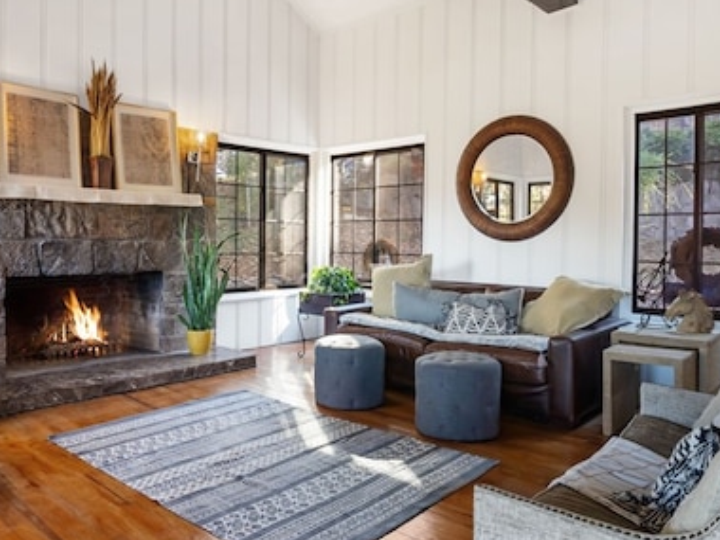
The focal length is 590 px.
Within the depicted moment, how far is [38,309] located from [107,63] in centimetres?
227

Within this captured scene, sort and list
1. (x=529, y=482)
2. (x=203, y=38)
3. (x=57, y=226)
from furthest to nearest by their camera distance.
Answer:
(x=203, y=38) → (x=57, y=226) → (x=529, y=482)

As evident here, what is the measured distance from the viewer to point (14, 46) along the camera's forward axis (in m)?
4.45

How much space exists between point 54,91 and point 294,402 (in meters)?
3.20

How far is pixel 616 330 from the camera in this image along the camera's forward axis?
4427 millimetres

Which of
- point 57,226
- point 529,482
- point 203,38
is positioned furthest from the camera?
point 203,38

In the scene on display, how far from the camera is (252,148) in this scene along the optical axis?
20.6 ft

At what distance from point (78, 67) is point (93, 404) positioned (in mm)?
2806

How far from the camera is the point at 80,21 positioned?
15.7 feet

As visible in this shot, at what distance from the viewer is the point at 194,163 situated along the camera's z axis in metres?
5.55

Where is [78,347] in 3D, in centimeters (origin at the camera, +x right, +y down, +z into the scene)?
(-260, 72, 529)

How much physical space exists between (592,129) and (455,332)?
6.64 feet

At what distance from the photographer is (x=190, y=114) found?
561cm

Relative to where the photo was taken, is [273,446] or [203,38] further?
[203,38]

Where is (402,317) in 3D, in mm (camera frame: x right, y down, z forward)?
(352, 401, 5090)

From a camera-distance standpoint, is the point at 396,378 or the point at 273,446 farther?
the point at 396,378

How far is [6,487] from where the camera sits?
9.19 ft

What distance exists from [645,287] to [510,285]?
1078mm

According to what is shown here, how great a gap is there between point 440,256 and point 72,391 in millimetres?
3510

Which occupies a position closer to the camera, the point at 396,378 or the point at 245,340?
the point at 396,378

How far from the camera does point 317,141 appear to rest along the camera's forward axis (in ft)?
22.5

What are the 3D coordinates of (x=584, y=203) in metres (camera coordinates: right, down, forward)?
(1.84, -0.55, 5.01)

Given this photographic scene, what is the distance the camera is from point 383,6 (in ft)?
20.1
